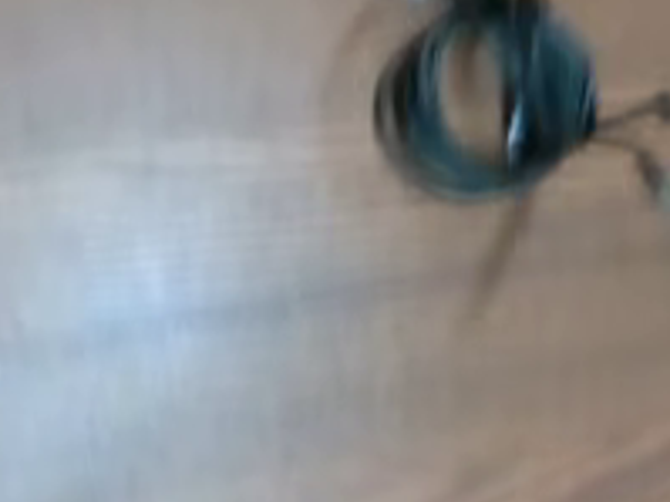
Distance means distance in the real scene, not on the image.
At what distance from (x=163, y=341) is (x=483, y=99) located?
196mm

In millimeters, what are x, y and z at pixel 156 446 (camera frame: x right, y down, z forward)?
(-72, 78, 443)

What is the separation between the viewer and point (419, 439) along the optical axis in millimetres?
483

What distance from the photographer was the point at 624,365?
527mm

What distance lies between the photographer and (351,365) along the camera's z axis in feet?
1.571

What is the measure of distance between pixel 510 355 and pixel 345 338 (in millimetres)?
80

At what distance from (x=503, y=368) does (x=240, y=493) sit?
13.4 centimetres

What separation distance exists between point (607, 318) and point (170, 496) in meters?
0.224

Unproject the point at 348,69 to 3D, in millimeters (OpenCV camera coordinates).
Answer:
(6, -85, 508)

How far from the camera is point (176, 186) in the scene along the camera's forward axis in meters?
0.467

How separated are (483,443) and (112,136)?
0.210 m

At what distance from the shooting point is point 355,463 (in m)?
0.470

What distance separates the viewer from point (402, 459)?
1.567 feet

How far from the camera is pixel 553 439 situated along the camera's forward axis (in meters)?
0.506

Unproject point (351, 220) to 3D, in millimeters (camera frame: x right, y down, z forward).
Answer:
(7, -14, 493)

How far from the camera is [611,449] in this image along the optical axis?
514 mm

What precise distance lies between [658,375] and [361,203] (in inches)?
6.58

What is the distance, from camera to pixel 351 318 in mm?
483
